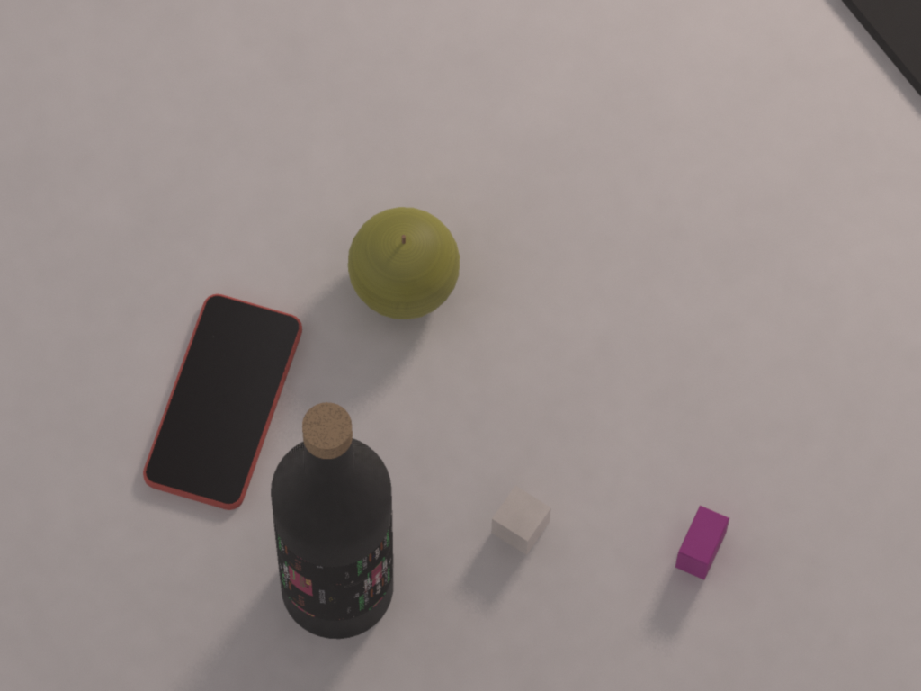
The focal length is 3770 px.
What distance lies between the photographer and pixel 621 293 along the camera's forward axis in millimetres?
2621

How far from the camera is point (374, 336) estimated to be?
8.554ft

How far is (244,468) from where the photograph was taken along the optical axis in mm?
2561

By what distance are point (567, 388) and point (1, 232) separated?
0.410 metres

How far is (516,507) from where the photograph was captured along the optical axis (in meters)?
2.531

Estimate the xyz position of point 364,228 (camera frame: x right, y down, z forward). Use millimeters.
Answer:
(-65, -79, 2574)

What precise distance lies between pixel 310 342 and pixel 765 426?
31.8 centimetres

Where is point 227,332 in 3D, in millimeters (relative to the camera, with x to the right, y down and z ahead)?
(-161, -9, 2598)

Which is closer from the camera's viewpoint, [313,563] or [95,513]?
[313,563]

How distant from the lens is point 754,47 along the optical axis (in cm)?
269.4

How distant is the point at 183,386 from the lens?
2583mm

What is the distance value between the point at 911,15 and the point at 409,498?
1.666 ft

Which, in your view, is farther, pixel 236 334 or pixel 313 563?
pixel 236 334

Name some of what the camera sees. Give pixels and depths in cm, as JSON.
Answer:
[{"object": "phone", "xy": [222, 401], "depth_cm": 257.9}, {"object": "block", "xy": [701, 542], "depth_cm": 251.9}]

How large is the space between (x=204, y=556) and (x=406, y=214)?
0.270 m

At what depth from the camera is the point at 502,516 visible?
252.8cm

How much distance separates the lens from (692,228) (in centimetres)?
264.0
